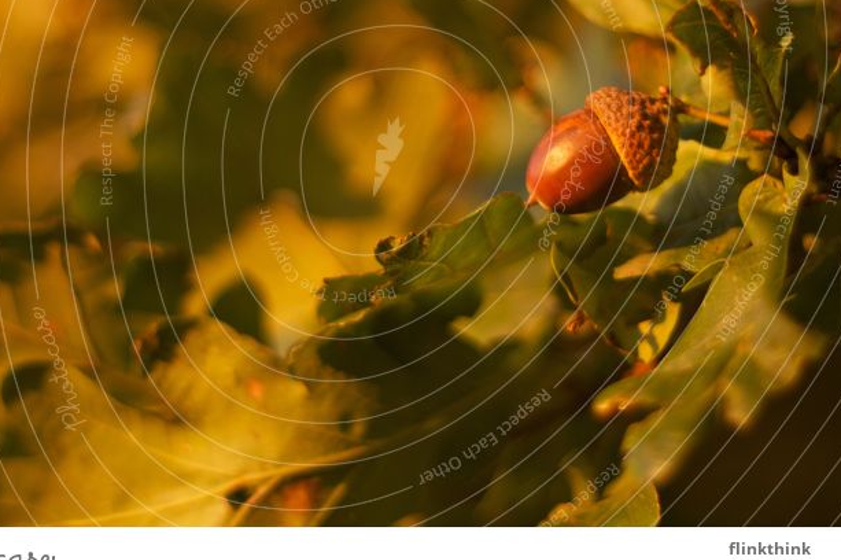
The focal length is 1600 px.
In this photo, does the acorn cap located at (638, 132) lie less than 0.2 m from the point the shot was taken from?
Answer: No.
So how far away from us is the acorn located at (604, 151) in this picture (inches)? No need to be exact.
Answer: About 10 in.
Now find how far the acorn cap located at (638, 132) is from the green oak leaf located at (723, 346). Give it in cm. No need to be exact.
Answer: About 4 cm.
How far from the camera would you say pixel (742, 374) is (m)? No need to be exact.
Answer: About 0.26 m.
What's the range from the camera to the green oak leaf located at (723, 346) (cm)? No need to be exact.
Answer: About 26 cm.
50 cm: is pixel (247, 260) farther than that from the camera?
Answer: No.
